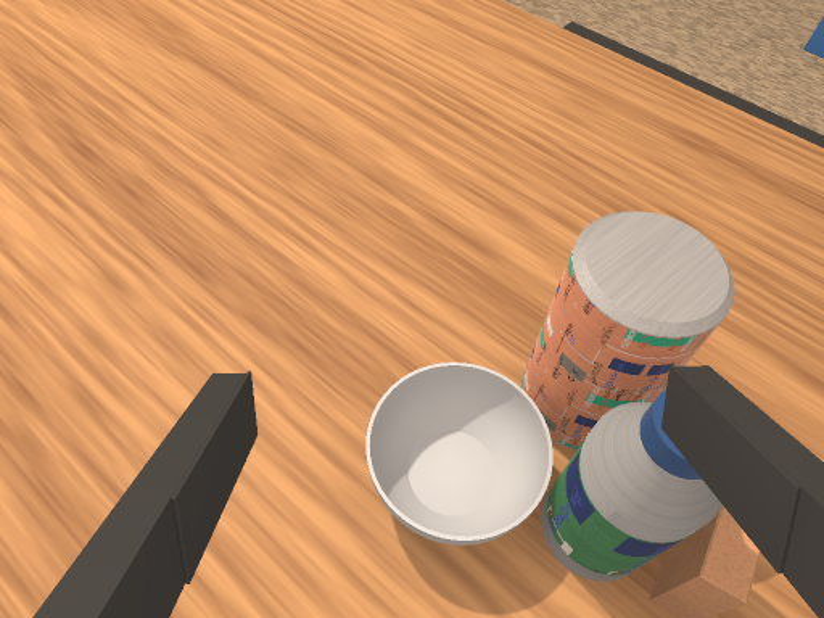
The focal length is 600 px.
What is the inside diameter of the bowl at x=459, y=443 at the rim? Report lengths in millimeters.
84
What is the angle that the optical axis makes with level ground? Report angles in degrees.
55
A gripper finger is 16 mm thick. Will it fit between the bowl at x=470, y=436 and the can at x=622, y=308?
No
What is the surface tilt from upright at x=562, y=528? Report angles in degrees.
0
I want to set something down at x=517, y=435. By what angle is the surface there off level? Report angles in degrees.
58
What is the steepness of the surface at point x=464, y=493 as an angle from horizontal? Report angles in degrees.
0
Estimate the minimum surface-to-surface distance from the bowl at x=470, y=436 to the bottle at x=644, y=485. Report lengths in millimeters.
5
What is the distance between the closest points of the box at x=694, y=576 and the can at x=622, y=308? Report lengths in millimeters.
50
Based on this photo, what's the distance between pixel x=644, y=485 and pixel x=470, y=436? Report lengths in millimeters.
122
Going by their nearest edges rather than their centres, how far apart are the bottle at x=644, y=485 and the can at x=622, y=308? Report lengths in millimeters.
11
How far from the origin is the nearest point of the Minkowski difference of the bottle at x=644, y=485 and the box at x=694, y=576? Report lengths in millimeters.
9
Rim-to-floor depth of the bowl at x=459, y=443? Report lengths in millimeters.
37
